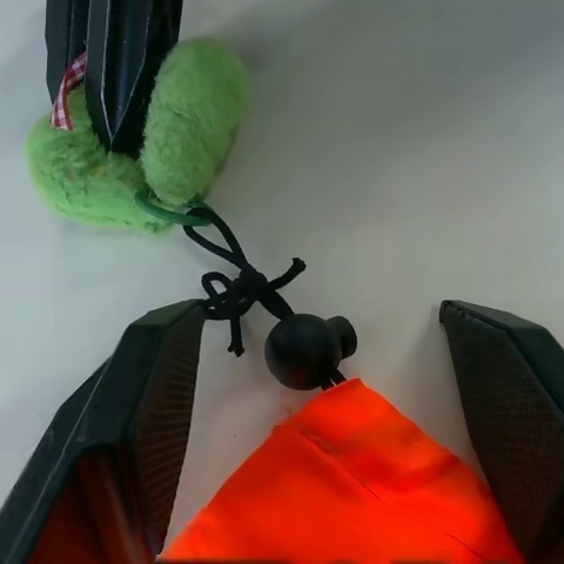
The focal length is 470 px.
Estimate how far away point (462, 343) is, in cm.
9.7
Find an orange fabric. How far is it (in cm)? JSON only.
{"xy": [348, 482], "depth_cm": 9.0}
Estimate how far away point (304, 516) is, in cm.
9.0
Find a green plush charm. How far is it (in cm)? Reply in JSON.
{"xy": [89, 185], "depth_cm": 13.5}
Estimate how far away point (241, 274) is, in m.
0.126
